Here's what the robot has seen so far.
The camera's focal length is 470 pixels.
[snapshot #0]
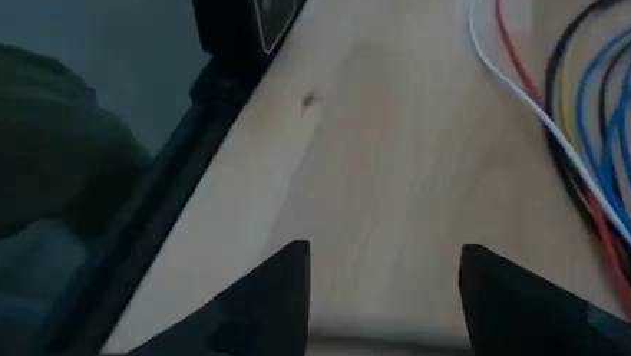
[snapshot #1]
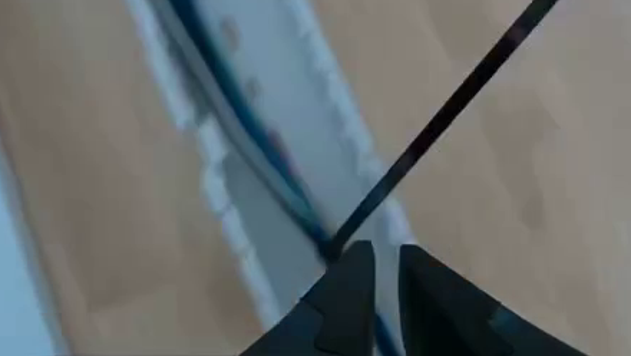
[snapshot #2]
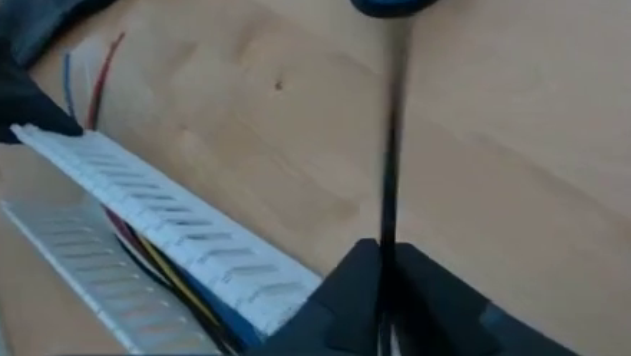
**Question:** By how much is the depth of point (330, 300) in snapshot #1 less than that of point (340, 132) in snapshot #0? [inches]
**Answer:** 4.6 inches.

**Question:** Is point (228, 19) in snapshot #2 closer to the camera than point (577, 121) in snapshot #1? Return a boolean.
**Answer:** False

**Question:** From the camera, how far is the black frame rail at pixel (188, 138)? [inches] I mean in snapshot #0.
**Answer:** 7.5 inches.

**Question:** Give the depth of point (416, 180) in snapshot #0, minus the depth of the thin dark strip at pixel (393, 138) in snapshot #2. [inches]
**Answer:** -1.3 inches.

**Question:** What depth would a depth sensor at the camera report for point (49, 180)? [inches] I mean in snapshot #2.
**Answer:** 13.4 inches.

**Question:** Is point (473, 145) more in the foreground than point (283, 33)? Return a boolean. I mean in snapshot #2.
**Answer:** True

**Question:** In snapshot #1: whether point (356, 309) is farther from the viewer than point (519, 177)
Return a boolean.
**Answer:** False

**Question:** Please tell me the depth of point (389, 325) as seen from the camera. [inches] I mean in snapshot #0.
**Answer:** 5.5 inches.

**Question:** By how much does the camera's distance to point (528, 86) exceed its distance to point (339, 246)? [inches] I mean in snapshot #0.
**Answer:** 2.2 inches.

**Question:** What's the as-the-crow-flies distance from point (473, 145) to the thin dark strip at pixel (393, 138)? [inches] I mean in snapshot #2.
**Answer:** 1.4 inches.

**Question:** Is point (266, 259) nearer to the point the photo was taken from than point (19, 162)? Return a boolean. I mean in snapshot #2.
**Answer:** True

